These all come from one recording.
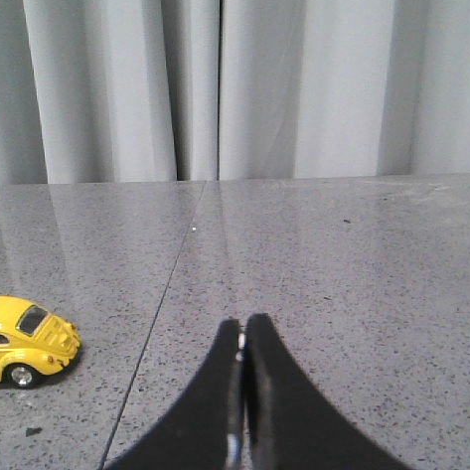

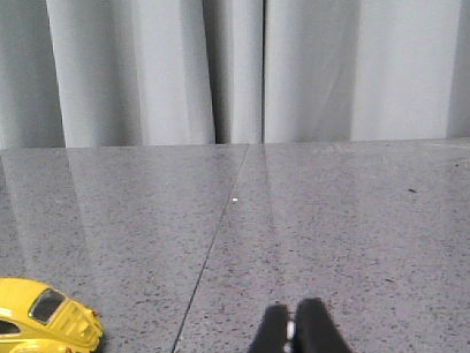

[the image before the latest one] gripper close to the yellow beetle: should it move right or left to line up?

left

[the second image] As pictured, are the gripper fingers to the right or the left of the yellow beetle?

right

